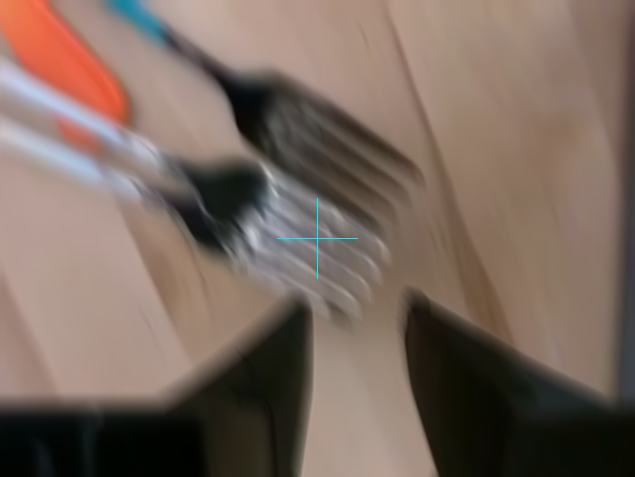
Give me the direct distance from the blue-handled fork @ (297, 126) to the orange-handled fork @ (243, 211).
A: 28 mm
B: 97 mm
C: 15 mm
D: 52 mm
A
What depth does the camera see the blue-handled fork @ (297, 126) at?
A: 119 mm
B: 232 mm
A
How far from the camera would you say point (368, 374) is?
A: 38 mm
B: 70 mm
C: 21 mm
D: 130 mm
D
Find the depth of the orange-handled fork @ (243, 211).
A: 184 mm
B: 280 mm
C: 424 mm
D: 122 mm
D
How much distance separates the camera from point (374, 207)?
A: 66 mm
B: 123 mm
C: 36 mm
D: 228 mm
B
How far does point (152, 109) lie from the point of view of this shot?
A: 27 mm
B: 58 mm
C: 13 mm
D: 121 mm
D
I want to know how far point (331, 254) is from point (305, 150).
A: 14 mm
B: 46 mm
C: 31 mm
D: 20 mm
C
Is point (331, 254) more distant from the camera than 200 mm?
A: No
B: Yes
A
